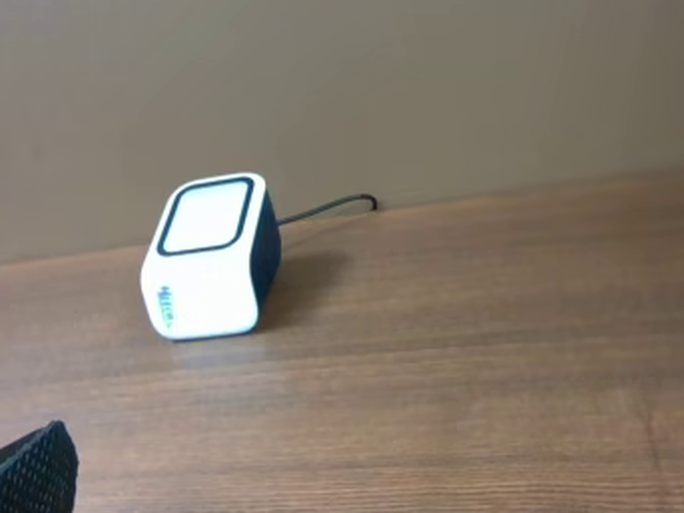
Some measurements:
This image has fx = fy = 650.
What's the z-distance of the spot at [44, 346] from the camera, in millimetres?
The spot at [44, 346] sits about 569 mm away.
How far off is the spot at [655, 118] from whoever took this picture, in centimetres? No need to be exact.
Maybe 56 cm.
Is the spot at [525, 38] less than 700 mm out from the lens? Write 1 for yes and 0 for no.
1
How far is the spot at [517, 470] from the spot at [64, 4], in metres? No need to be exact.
My estimate is 0.56 m.
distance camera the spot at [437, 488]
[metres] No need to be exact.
About 0.33 m.
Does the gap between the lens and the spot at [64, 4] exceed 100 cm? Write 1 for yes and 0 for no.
0
